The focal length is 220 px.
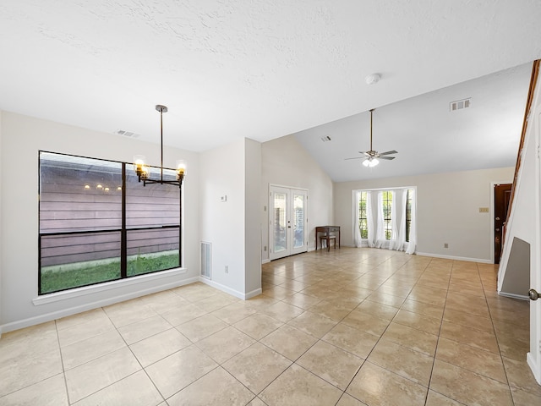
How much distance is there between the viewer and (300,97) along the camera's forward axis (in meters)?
2.31

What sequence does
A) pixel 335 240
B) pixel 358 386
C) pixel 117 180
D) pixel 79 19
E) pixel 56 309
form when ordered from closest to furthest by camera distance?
pixel 79 19
pixel 358 386
pixel 56 309
pixel 117 180
pixel 335 240

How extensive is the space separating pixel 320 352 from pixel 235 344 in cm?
90

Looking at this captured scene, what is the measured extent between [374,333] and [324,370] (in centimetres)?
93

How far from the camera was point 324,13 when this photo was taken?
1.32 meters

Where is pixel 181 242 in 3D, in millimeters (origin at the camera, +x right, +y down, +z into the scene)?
(-1760, 776, 4250)

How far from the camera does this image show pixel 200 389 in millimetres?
1758

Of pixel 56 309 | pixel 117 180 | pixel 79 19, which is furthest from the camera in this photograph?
pixel 117 180

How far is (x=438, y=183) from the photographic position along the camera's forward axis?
21.1 ft

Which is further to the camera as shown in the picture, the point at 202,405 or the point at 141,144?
the point at 141,144

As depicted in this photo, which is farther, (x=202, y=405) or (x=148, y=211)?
(x=148, y=211)

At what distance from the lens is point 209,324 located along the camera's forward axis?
2.76m

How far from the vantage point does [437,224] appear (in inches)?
253

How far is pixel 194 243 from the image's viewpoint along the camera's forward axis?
4355mm

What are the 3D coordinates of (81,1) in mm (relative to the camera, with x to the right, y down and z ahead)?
(-1095, -1169, 1248)

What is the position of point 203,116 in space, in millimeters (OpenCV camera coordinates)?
(-866, -1116, 2773)

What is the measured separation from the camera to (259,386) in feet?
5.81

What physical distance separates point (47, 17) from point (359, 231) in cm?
865

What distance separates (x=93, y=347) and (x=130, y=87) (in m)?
2.75

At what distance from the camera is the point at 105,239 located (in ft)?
11.3

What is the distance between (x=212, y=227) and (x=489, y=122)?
6.01 m

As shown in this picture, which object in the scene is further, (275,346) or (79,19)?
(275,346)

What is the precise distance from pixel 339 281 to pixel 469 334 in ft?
6.75
